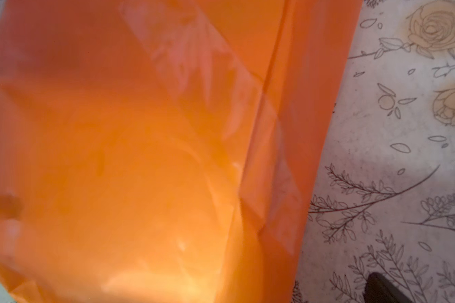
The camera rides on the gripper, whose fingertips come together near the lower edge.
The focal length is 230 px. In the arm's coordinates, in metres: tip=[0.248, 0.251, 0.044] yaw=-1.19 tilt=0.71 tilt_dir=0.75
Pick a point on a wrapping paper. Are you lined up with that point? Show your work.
Wrapping paper: pixel (143, 139)
Where the gripper would land if it went straight down: (280, 267)
Offset right in the image ≈ -0.019 m
Offset up in the image ≈ 0.049 m
Image right, in the arm's axes = (cos(yaw), sin(yaw)) = (cos(-1.19), sin(-1.19)) = (0.372, -0.928)
Image up, in the arm's axes = (-sin(yaw), cos(yaw)) = (0.928, 0.372)
Move = offset right * image right + offset up * image up = -0.019 * (0.372, -0.928) + 0.049 * (0.928, 0.372) = (0.038, 0.036) m
New position = tip + move = (0.248, 0.251) + (0.038, 0.036) = (0.286, 0.287) m
Length of the move = sqrt(0.038^2 + 0.036^2) = 0.052 m
Lined up (within 0.02 m)? 0.052 >= 0.02, so no
